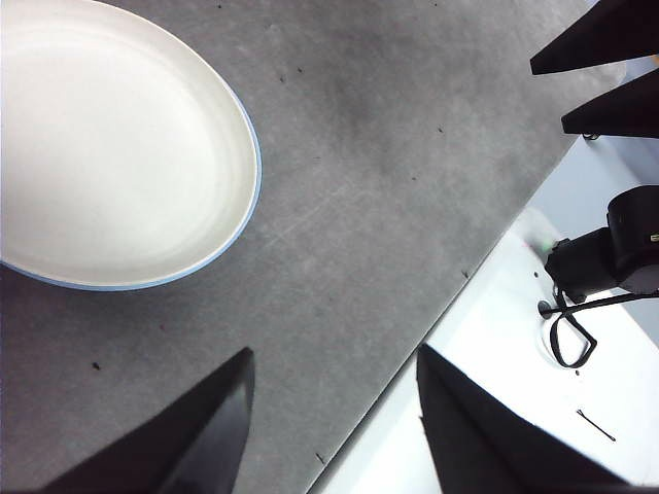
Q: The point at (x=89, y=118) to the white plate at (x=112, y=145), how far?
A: Measured in 3D, the distance from the point at (x=89, y=118) to the white plate at (x=112, y=145) is 2.3 centimeters.
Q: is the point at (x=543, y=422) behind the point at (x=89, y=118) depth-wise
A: yes
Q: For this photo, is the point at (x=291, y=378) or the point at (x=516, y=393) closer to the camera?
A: For the point at (x=291, y=378) versus the point at (x=516, y=393), closer to the camera is the point at (x=291, y=378).
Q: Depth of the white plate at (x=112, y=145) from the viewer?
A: Relative to the camera, the white plate at (x=112, y=145) sits at a depth of 31.5 centimeters.
